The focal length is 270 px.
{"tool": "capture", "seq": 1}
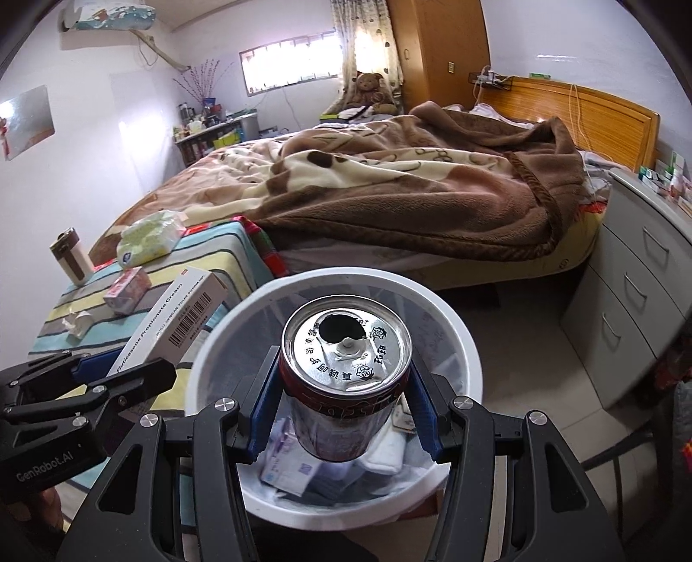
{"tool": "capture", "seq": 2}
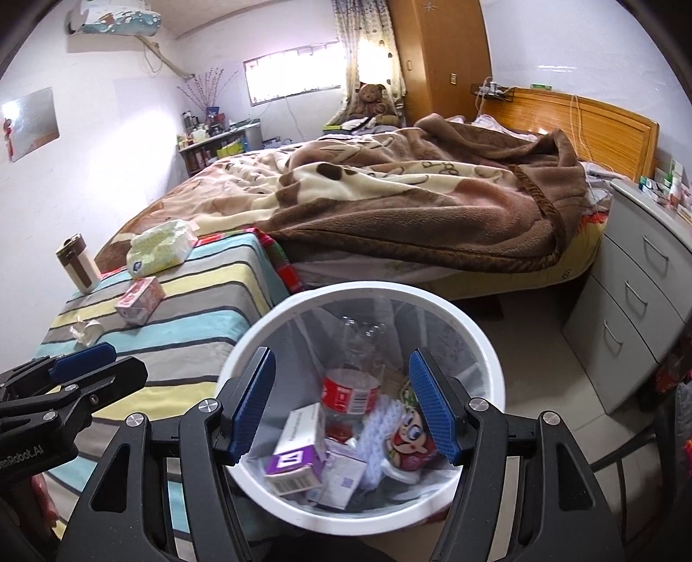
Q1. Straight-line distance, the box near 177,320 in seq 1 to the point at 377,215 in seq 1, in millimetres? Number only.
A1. 412

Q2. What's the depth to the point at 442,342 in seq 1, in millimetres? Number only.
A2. 221

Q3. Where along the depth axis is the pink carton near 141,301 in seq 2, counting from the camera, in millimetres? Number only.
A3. 301

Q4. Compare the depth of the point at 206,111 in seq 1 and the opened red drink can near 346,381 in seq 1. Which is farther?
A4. point at 206,111 in seq 1

